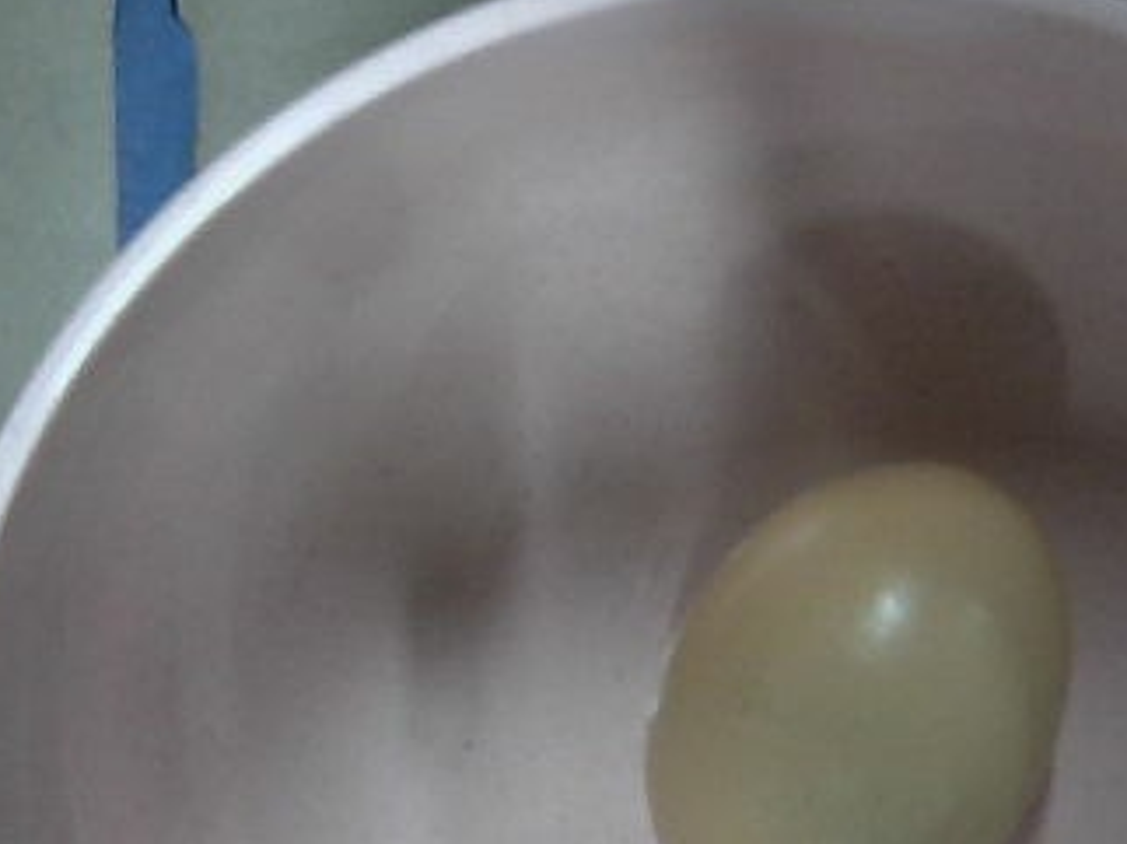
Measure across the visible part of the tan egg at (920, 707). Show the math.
Actual size ≈ 4.4 cm
Edge pixels: (659, 707), (1062, 707)
Size in the image = 1062 − 659 = 403 px
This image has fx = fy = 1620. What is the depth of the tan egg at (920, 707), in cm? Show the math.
Distance = focal length × actual size / size in the image = 1620 × 4.4 / 403 = 17.7 cm
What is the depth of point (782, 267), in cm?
19.2
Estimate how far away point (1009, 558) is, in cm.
17.9
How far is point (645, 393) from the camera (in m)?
0.20
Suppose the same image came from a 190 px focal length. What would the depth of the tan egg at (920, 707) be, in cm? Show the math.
Distance = focal length × actual size / size in the image = 190 × 4.4 / 403 = 2.1 cm
